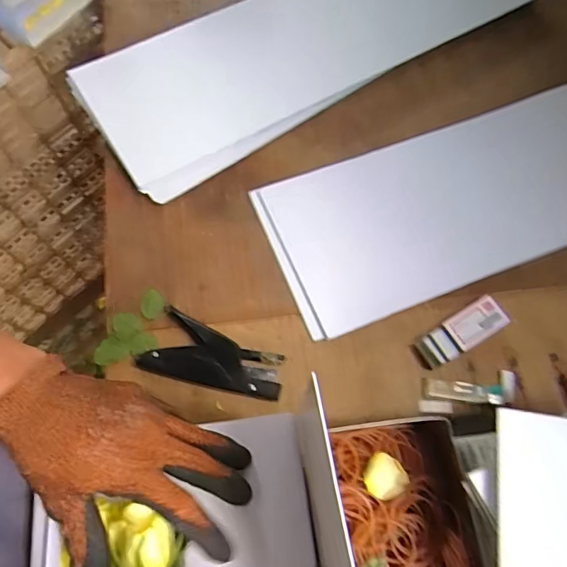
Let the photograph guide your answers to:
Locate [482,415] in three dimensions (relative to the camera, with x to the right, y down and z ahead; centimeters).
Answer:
(21.3, 14.1, 49.9)

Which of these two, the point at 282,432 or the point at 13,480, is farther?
the point at 282,432

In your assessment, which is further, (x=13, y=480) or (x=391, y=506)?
(x=391, y=506)

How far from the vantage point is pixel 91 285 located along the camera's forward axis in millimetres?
1347

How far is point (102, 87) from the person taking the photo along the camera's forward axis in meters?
0.77

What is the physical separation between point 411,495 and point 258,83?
0.71 m

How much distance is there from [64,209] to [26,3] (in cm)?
45.7

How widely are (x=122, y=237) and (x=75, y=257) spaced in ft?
2.53

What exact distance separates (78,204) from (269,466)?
94.4cm

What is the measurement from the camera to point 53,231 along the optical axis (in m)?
1.10

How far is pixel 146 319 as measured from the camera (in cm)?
52.4

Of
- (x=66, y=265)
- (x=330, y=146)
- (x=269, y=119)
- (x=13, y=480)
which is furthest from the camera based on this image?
(x=66, y=265)

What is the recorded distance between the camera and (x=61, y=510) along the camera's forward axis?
0.28 metres

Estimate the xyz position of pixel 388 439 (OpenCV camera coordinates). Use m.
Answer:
(0.099, 0.148, 0.438)

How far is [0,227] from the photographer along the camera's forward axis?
0.95 meters

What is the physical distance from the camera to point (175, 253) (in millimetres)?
560

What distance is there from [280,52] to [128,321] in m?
0.54

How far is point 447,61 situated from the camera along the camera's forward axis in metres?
0.67

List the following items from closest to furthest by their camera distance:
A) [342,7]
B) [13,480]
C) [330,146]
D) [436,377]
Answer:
[13,480]
[436,377]
[330,146]
[342,7]

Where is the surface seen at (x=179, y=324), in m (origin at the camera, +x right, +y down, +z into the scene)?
(-0.118, 0.047, 0.520)

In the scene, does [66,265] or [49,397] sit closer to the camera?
[49,397]

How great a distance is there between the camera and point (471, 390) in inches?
19.96

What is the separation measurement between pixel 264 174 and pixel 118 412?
0.39 m
